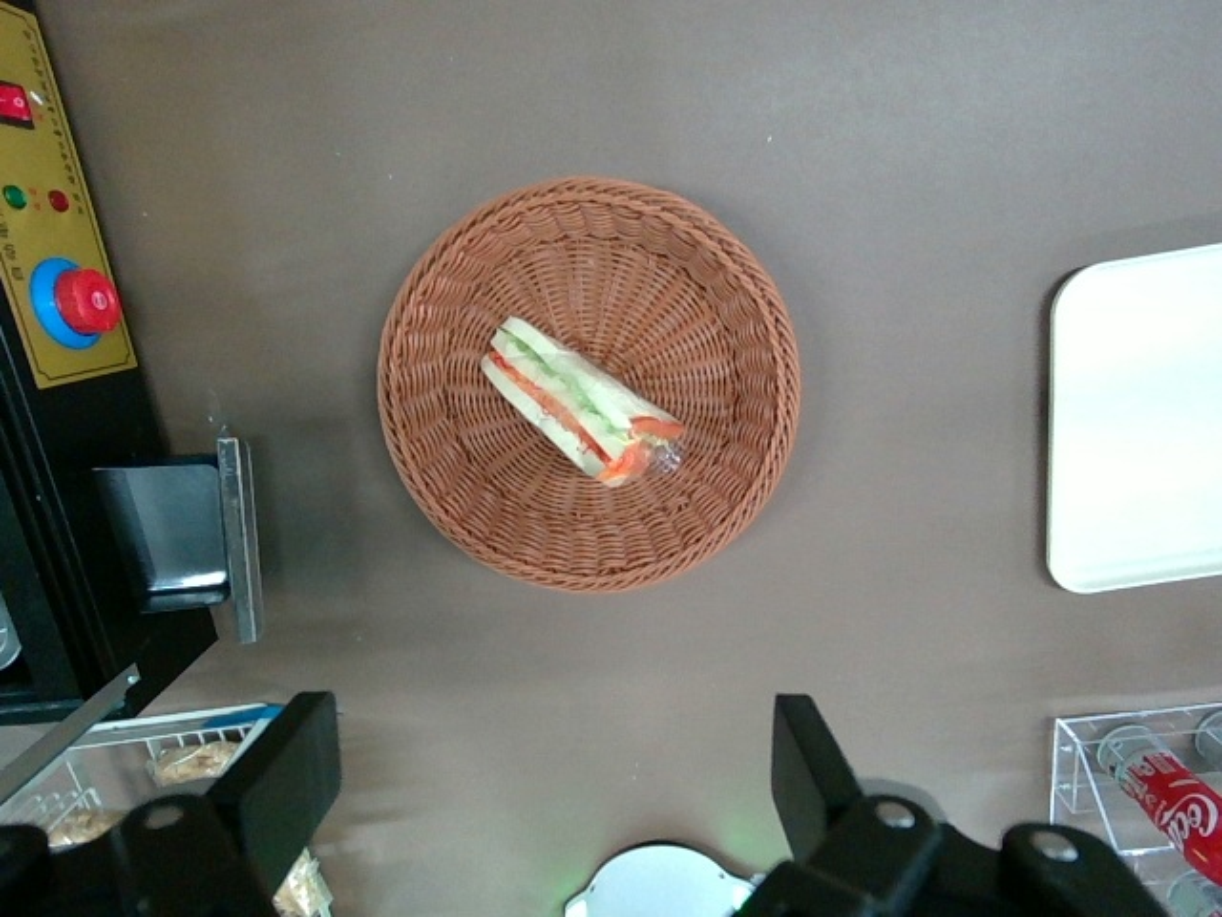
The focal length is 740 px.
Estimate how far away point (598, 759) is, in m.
0.678
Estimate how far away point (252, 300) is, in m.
0.550
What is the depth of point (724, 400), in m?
0.554
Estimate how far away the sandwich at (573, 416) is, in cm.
47.3
